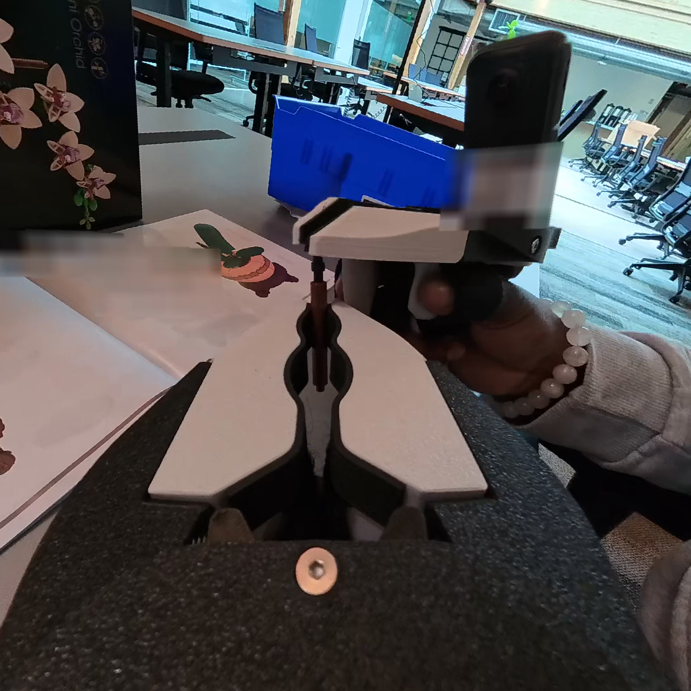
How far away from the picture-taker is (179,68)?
245.7 cm

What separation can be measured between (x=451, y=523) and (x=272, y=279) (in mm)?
269

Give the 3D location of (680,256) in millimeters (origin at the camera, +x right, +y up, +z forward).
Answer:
(3175, 883, 3616)

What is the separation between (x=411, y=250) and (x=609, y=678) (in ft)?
0.34

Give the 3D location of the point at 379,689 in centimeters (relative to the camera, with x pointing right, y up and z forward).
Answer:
(0.3, -3.9, 4.2)

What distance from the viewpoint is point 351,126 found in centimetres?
34.5

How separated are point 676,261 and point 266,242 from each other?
15.044 feet

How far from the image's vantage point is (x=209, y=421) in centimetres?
7.7

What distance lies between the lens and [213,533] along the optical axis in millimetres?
57

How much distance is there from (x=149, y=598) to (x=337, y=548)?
0.03 metres

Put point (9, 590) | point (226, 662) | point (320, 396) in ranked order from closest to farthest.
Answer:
point (226, 662) < point (9, 590) < point (320, 396)

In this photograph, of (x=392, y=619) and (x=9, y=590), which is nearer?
(x=392, y=619)

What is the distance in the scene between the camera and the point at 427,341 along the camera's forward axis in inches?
7.63

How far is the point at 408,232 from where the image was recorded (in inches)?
4.63

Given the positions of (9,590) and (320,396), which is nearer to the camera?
(9,590)

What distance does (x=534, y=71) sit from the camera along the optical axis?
16.8 cm

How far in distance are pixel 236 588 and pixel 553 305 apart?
217 mm

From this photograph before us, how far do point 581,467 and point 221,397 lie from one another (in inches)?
12.44

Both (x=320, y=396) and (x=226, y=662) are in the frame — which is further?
(x=320, y=396)

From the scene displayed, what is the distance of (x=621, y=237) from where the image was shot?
4.06 m

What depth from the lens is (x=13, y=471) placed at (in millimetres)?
136

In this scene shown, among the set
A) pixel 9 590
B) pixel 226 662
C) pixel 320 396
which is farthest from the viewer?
pixel 320 396

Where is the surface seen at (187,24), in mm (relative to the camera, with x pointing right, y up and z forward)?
(-928, 1867, 1852)
